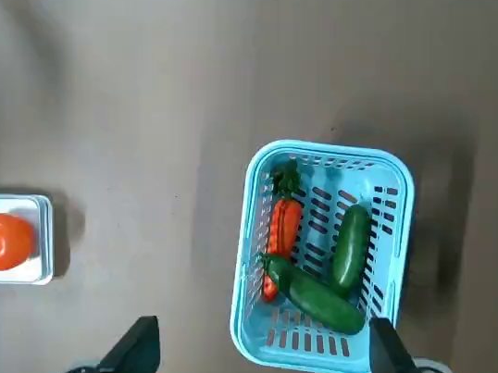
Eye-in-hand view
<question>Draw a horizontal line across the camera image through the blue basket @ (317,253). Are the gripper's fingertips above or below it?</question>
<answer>Below</answer>
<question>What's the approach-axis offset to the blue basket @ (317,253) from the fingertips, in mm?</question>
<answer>Roughly 416 mm</answer>
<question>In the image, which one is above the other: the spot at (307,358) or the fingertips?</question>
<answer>The fingertips</answer>
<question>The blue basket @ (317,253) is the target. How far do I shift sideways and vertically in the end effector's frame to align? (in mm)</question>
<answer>58 mm to the right; 88 mm down</answer>
